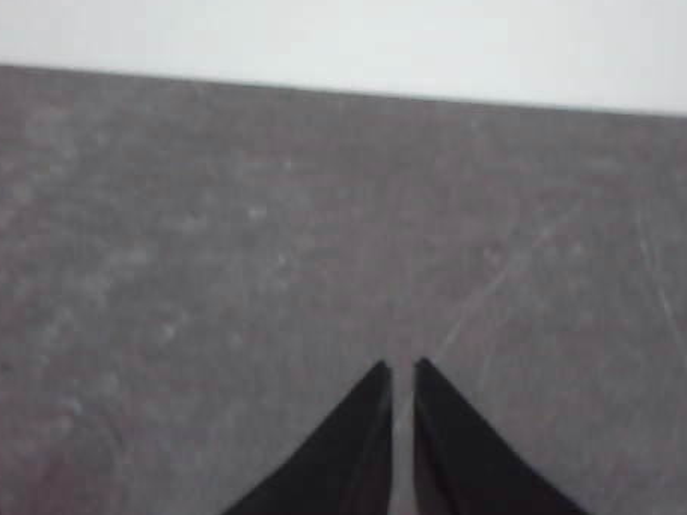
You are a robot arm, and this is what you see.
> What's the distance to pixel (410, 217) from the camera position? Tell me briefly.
49.0 cm.
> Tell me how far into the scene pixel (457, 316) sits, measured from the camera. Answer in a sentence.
It's roughly 39.3 cm from the lens.
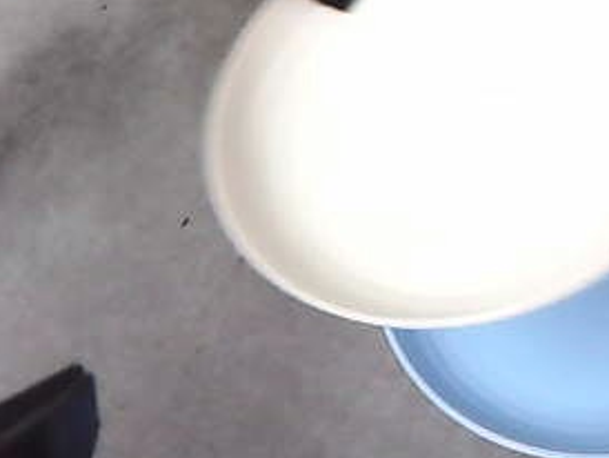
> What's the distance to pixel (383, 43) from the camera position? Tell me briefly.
40.7 cm.
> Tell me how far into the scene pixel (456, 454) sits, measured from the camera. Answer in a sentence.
It's roughly 43.2 cm from the lens.
